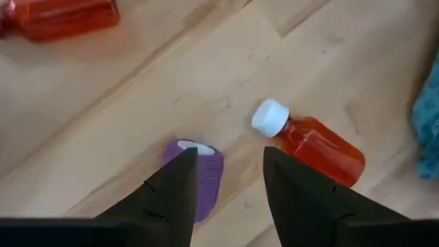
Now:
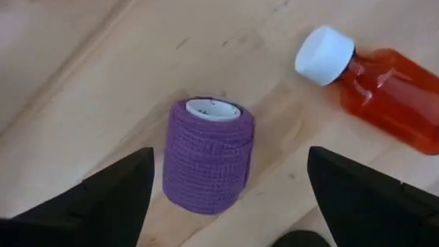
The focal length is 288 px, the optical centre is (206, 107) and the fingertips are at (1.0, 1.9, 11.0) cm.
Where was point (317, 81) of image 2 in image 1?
[266, 134]
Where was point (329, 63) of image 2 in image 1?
[274, 123]
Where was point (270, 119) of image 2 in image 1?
[234, 159]
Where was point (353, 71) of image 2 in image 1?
[288, 129]
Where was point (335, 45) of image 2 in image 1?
[277, 111]
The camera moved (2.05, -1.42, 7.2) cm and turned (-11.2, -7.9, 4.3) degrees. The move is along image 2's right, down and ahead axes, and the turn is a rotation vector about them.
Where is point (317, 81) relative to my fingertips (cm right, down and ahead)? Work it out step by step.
Same point in image 1: (266, 134)
Lens distortion: small, but there's too little parallax to triangulate reliably
Depth ≈ 16.5 cm
Right of the camera = (x − centre x) × depth ÷ focal length = (317 − 206) × 16.5 ÷ 288 = 6.4 cm
Down from the camera = (y − centre y) × depth ÷ focal length = (81 − 107) × 16.5 ÷ 288 = -1.5 cm
Offset = (right, down, depth) − fingertips = (6.4, -1.5, 16.5) − (1.0, 1.9, 11.0) = (5.4, -3.4, 5.5) cm
Between the fingers? no
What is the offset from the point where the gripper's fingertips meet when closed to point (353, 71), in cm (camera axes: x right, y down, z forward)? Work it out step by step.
Same point in image 1: (288, 129)
Lens distortion: small, but there's too little parallax to triangulate reliably
Depth ≈ 16.0 cm
Right of the camera = (x − centre x) × depth ÷ focal length = (353 − 206) × 16.0 ÷ 288 = 8.2 cm
Down from the camera = (y − centre y) × depth ÷ focal length = (71 − 107) × 16.0 ÷ 288 = -2.0 cm
Offset = (right, down, depth) − fingertips = (8.2, -2.0, 16.0) − (1.0, 1.9, 11.0) = (7.2, -3.9, 5.0) cm
Between the fingers? no
